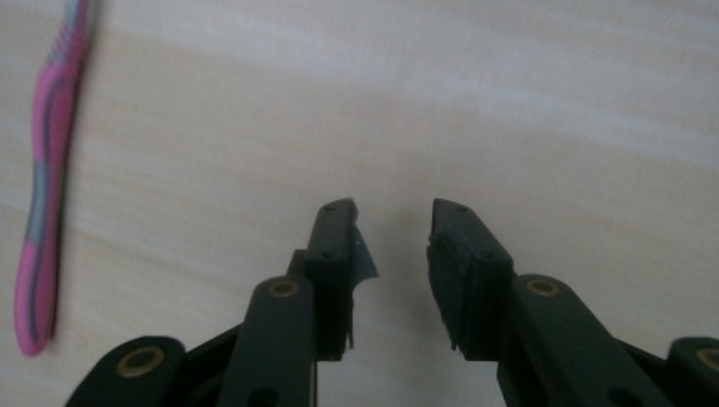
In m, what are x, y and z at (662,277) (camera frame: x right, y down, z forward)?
(0.097, 0.023, 0.116)

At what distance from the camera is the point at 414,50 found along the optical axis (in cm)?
12.0

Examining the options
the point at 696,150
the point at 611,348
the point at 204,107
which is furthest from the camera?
the point at 204,107

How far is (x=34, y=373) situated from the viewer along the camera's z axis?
0.525 feet

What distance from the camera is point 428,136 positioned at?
0.123 m

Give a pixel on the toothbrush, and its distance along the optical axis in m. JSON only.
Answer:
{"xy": [51, 178], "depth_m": 0.143}

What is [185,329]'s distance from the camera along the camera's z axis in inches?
5.73

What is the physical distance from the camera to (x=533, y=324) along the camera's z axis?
0.061 metres

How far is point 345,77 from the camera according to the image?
126 mm

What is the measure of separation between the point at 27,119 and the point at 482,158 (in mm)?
177

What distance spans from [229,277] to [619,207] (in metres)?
0.137

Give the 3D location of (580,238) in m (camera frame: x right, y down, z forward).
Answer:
(0.072, 0.011, 0.118)

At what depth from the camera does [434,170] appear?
124 millimetres

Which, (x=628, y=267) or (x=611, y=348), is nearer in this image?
(x=611, y=348)

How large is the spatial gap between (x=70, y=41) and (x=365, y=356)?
160 millimetres

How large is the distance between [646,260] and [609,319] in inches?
0.89

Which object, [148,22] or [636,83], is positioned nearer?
[636,83]

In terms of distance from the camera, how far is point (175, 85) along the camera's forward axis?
13.6 cm
